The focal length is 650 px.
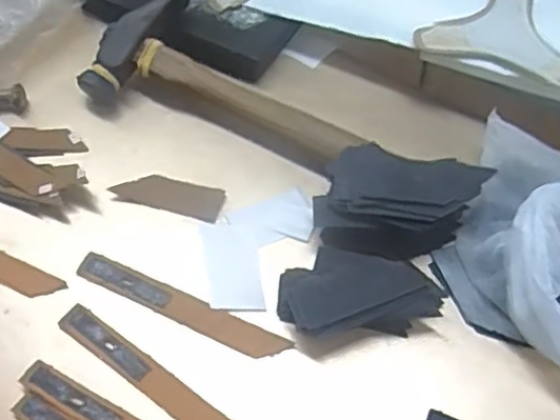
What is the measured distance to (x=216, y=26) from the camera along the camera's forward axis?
44.9 cm

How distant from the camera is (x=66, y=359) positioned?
13.21 inches

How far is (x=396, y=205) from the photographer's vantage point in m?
0.355

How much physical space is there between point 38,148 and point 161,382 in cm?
17.7

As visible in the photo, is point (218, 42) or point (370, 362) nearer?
point (370, 362)

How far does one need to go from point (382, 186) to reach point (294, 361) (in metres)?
0.106

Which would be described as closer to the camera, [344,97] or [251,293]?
[251,293]

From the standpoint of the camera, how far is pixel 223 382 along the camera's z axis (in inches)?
13.05

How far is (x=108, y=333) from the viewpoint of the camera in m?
0.344

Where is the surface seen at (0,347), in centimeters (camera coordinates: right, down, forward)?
(-15.0, 7.4, 34.0)

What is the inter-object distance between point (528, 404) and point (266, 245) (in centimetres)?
16.0

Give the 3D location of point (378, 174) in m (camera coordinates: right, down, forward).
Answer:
(0.054, -0.020, 0.365)

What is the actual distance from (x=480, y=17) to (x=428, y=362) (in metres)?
0.220

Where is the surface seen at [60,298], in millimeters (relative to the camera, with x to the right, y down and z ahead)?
(-123, 49, 356)

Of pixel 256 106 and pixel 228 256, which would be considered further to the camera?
pixel 256 106

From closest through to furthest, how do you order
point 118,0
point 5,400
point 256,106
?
1. point 5,400
2. point 256,106
3. point 118,0

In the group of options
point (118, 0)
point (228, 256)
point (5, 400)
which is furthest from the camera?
point (118, 0)

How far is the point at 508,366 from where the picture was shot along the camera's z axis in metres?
0.342

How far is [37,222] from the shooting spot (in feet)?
1.259

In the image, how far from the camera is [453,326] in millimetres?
353

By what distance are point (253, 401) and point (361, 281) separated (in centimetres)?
8.3

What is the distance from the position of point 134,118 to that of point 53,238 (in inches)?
3.95

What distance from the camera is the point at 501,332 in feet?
1.139
